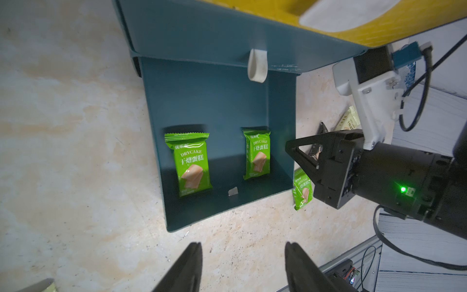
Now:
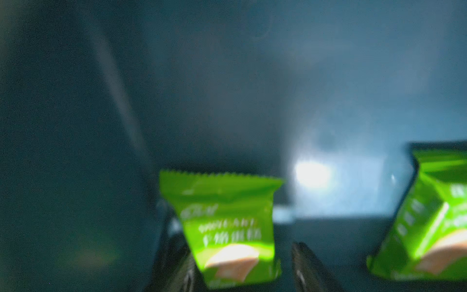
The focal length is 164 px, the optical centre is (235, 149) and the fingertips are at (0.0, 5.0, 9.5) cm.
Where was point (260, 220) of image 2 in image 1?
[202, 151]
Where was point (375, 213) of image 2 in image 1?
[239, 153]
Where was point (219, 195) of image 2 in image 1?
[187, 140]
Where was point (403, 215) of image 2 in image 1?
[246, 151]
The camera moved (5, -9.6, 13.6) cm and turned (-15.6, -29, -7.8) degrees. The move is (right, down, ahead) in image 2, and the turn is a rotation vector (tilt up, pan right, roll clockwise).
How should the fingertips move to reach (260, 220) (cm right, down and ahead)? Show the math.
Match in image 1: (202, 151)
Lens distortion: small
Without the rotation = (202, 151) rotated by (15.6, 29, 7.8) degrees = (291, 105)
Disparity in y = 105 - 220 = -115 px
Pixels from centre = 105 - 149 = -44 px
Depth = (focal length * move down - pixels from centre * move ahead) / disparity = (164 * (-9.6) - (-44) * 13.6) / (-115) = (-1574.4 - (-598.4)) / (-115) = -976 / (-115) = 8.5 cm
Right of the camera ~ 1.3 cm
Down from the camera ~ 3.4 cm
From the fingertips = (right, down, depth) - fingertips = (1.3, 3.4, 8.5) - (0.0, 5.0, 9.5) = (1.3, -1.6, -1.0) cm
Is that point where the fingertips would close? no
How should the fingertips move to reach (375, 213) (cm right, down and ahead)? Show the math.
Match in image 1: (239, 153)
Lens distortion: small
Without the rotation = (239, 153) rotated by (15.6, 29, 7.8) degrees = (336, 111)
Disparity in y = 111 - 213 = -102 px
Pixels from centre = 111 - 149 = -38 px
Depth = (focal length * move down - pixels from centre * move ahead) / disparity = (164 * (-9.6) - (-38) * 13.6) / (-102) = (-1574.4 - (-516.8)) / (-102) = -1057.6 / (-102) = 10.4 cm
Right of the camera ~ 8.9 cm
Down from the camera ~ 3.8 cm
From the fingertips = (right, down, depth) - fingertips = (8.9, 3.8, 10.4) - (0.0, 5.0, 9.5) = (8.9, -1.2, 0.9) cm
Is that point where the fingertips would close? no
